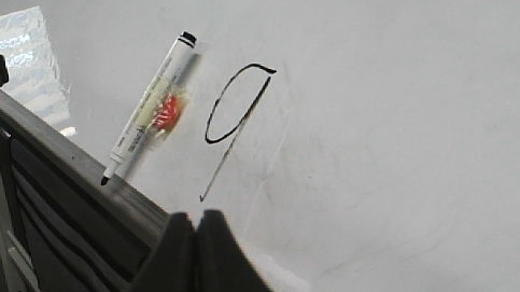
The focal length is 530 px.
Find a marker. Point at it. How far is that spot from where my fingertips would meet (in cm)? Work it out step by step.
Where the fingertips would meet: at (196, 249), depth ≈ 11.7 cm
Marker: at (179, 57), depth ≈ 42.7 cm
Ahead = object depth − fingertip depth = 42.7 − 11.7 = 31.0 cm
Right of the fingertips ≈ -1.2 cm
Down from the fingertips ≈ -7.1 cm
Distance = √(ahead² + right² + down²) = √(31.0² + (-1.2)² + (-7.1)²) = 31.8 cm
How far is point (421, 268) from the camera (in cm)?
25.4
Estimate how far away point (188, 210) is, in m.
0.368
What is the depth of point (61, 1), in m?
0.659
